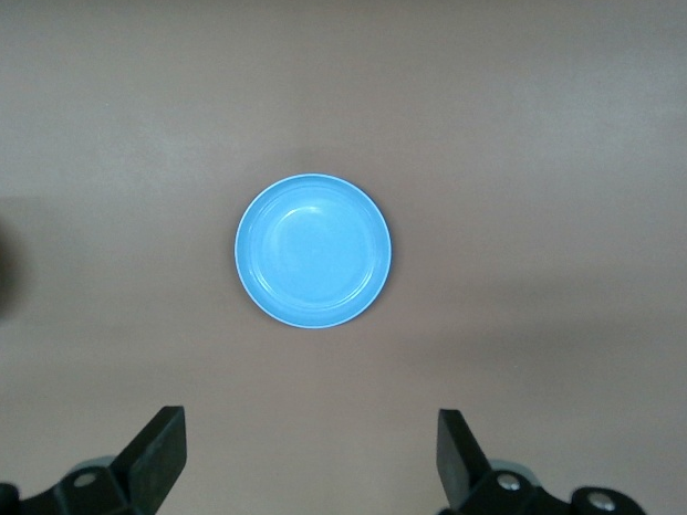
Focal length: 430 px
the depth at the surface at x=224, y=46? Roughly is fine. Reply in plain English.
The surface at x=224, y=46 appears at a camera distance of 54 cm.
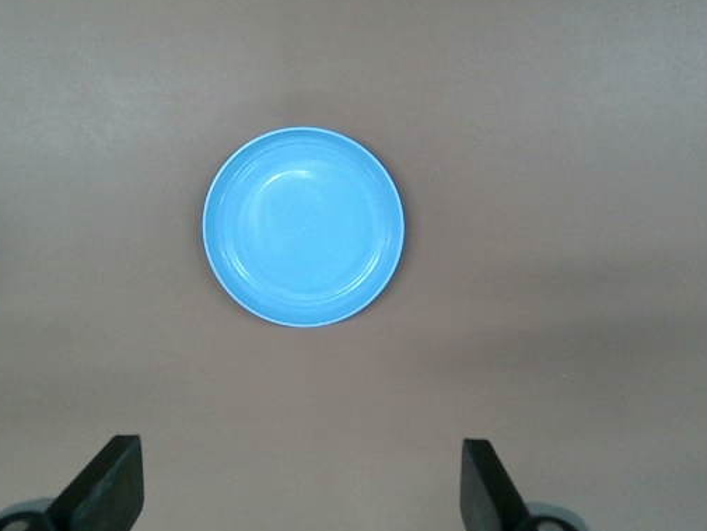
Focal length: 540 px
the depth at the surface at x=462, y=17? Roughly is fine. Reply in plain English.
The surface at x=462, y=17 appears at a camera distance of 52 cm.
